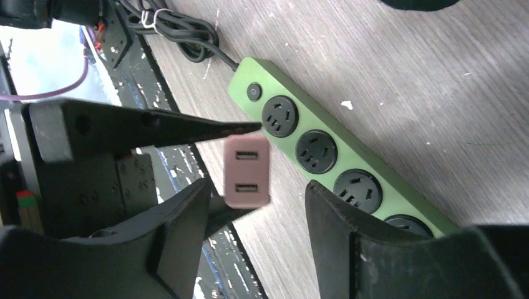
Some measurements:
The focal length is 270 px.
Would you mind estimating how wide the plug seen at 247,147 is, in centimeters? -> 2.4 centimeters.
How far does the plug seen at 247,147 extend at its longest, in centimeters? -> 4.1 centimeters.
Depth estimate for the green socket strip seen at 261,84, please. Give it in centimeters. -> 24.3 centimeters.
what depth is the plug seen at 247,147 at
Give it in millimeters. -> 148 millimeters.
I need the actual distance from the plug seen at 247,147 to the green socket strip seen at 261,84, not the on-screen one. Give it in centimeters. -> 11.2 centimeters.
